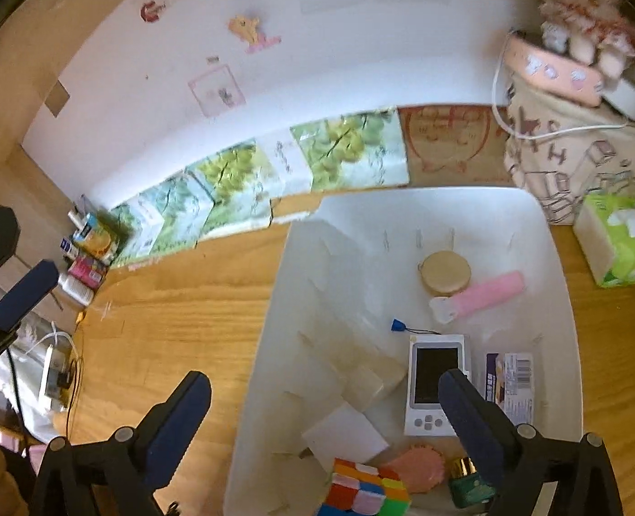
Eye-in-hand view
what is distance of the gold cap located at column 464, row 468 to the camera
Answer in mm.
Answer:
Estimated at 143 millimetres.
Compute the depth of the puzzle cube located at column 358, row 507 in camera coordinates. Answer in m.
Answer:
Close to 0.117 metres.
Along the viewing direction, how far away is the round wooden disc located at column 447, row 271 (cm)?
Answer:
26.6 centimetres.
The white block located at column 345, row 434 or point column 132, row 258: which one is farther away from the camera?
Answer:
Point column 132, row 258, I'd say.
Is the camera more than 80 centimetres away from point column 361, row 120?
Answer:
no
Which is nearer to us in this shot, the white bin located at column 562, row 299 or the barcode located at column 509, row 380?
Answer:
The white bin sits closer.
